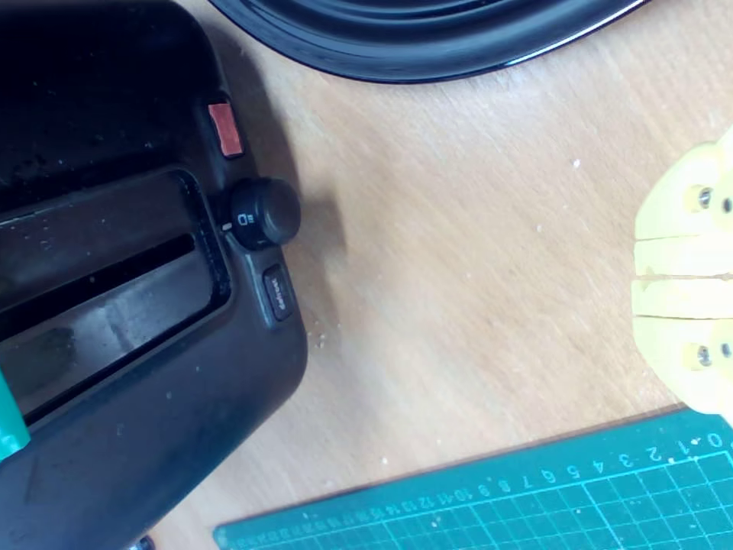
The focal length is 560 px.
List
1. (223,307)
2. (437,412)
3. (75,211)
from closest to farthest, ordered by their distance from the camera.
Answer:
(75,211)
(223,307)
(437,412)

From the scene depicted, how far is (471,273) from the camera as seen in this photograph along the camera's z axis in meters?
0.319

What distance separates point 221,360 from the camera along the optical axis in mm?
273

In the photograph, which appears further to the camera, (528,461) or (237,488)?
(237,488)

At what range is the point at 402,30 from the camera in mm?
286

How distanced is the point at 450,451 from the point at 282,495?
16.5 centimetres

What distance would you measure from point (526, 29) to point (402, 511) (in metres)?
0.308

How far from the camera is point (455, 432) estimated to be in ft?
1.164

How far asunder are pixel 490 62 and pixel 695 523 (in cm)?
25.6

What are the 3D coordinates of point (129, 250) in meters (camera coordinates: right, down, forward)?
(-0.102, -0.010, 0.235)

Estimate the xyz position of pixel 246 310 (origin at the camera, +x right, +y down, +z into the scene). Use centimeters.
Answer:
(-6.4, 1.9, 29.1)

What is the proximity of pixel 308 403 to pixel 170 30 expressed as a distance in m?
0.258

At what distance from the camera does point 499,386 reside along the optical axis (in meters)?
0.332

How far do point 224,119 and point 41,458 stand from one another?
186mm

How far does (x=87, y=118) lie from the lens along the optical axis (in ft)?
0.747

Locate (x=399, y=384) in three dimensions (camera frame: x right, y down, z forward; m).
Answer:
(0.022, 0.071, 0.363)

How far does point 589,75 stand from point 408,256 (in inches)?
5.04

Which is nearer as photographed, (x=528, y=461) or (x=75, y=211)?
(x=75, y=211)

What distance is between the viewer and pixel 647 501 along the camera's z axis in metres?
0.311

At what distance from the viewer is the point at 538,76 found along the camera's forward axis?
0.276 meters

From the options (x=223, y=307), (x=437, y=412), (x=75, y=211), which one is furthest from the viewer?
(x=437, y=412)

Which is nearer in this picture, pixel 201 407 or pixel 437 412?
pixel 201 407

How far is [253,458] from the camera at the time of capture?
454 mm
